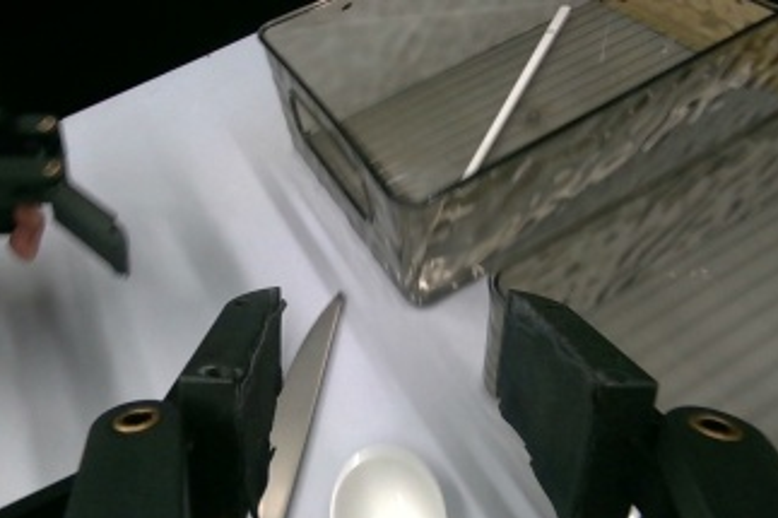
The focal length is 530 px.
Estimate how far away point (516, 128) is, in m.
0.308
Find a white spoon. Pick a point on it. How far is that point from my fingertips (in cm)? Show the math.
Where the fingertips would meet: at (380, 319), depth ≈ 11.2 cm
White spoon: at (386, 511), depth ≈ 19.7 cm
Ahead = object depth - fingertip depth = 19.7 - 11.2 = 8.5 cm
Right of the fingertips ≈ 0.9 cm
Down from the fingertips ≈ 7.8 cm
Distance = √(ahead² + right² + down²) = √(8.5² + 0.9² + 7.8²) = 11.6 cm
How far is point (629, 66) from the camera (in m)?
0.321
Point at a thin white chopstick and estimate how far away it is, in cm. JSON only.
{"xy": [540, 54], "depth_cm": 33.6}
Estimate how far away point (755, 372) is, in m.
0.209
